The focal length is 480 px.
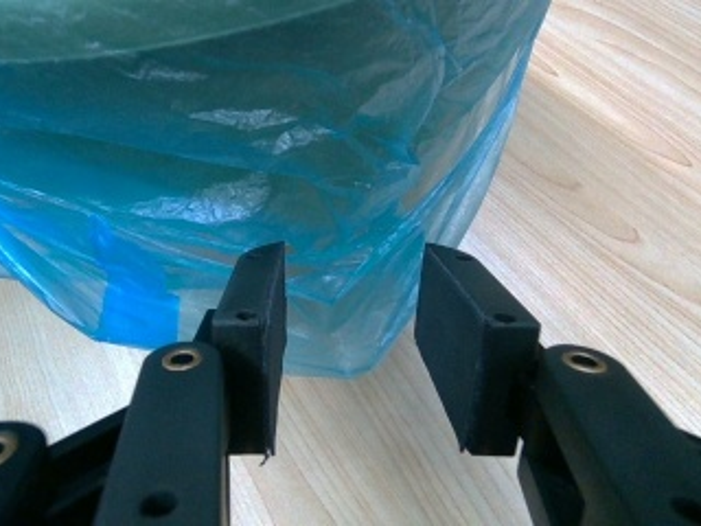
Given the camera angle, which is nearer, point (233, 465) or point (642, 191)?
point (233, 465)

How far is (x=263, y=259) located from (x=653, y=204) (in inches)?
10.37

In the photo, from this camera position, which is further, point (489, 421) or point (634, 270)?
point (634, 270)

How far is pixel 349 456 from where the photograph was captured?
216 millimetres

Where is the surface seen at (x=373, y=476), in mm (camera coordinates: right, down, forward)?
(10, 95, 212)

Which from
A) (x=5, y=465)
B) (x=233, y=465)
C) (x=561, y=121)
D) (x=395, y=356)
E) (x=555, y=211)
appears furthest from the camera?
(x=561, y=121)

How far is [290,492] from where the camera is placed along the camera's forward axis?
0.209 meters

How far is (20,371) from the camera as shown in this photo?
235mm

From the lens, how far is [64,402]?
0.227 metres

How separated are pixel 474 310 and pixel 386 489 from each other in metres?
0.160

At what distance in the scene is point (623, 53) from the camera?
0.338 meters

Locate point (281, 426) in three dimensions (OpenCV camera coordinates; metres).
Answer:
(-0.033, 0.077, 0.222)

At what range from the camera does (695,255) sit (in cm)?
26.4

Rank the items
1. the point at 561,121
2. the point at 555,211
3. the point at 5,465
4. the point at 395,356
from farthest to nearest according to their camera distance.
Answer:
the point at 561,121, the point at 555,211, the point at 395,356, the point at 5,465

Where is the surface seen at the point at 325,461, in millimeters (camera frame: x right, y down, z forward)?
(-12, 90, 215)

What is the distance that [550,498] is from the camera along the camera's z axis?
66 millimetres

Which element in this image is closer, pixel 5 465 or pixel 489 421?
pixel 5 465

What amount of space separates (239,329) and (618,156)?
0.962 feet

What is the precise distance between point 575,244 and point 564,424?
227 millimetres

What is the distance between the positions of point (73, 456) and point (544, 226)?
0.261 metres

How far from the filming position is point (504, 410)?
7.9 centimetres

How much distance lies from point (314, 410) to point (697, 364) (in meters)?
0.179

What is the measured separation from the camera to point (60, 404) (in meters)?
0.227
